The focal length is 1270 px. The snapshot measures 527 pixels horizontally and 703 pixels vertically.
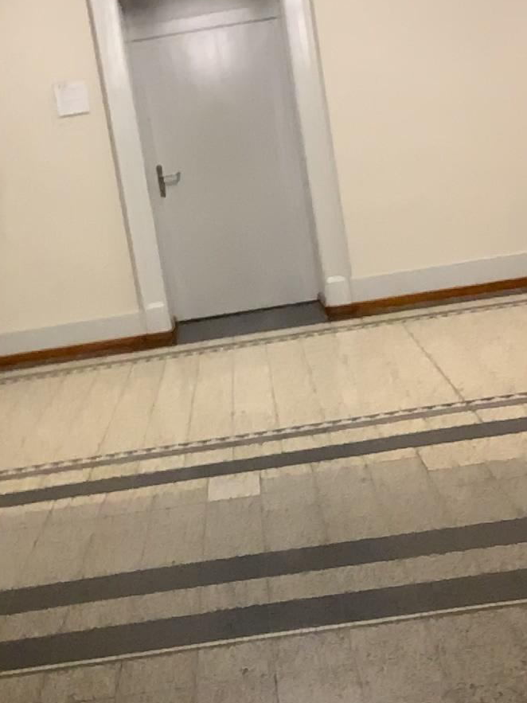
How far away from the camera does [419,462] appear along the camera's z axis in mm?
4629

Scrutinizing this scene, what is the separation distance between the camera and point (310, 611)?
138 inches

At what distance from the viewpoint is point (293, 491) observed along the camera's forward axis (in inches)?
177

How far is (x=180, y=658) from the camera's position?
331cm

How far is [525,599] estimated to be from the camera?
3.39 m
